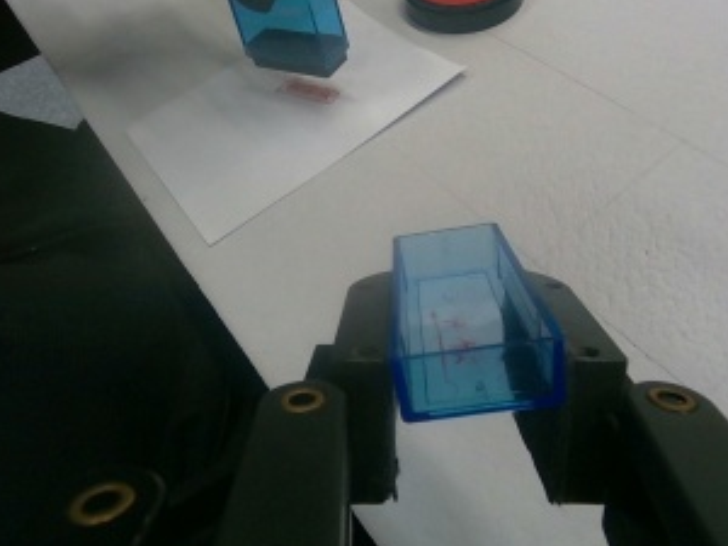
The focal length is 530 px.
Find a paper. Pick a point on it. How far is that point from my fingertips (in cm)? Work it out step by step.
Where the fingertips would meet: pixel (448, 316), depth ≈ 11.2 cm
Paper: pixel (251, 134), depth ≈ 26.8 cm
Ahead = object depth - fingertip depth = 26.8 - 11.2 = 15.6 cm
Right of the fingertips ≈ -8.8 cm
Down from the fingertips ≈ -8.3 cm
Total distance = √(ahead² + right² + down²) = √(15.6² + (-8.8)² + (-8.3)²) = 19.7 cm
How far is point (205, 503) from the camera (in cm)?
6.3
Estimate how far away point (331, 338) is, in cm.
20.0
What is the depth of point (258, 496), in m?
0.054
